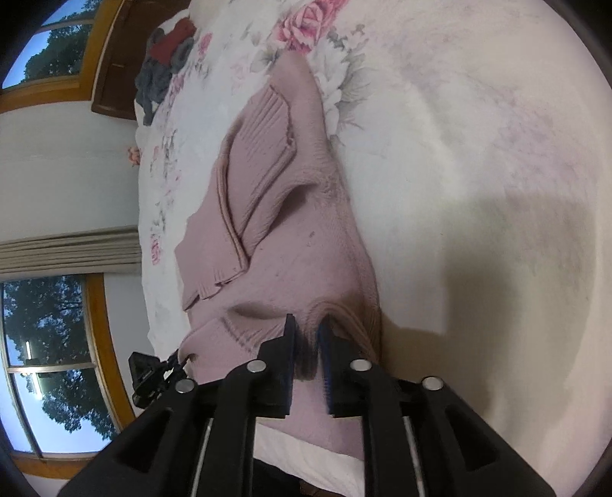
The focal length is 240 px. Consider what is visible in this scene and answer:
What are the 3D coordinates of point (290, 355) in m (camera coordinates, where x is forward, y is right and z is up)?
(0.091, -0.007, -0.039)

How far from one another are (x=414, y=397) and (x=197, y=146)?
0.552m

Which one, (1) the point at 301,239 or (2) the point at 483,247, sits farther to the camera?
(1) the point at 301,239

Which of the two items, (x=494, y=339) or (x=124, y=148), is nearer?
(x=494, y=339)

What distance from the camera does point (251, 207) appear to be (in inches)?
8.70

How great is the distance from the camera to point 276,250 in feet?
0.693

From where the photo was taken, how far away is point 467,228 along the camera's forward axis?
0.099 metres

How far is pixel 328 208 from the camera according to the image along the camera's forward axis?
0.509 feet

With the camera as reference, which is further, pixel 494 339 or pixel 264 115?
pixel 264 115

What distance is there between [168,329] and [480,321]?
0.793 meters

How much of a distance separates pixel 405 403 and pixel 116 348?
177.1cm

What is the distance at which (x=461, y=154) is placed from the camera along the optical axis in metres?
0.095

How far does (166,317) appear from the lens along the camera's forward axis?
0.650 m

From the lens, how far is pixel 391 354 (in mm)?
134

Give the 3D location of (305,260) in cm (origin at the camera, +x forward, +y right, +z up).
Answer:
(18.3, -0.1, 0.0)

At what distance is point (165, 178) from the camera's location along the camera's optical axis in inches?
25.13

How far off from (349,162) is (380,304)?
9.6cm

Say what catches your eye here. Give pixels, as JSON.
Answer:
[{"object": "window", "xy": [49, 344]}]
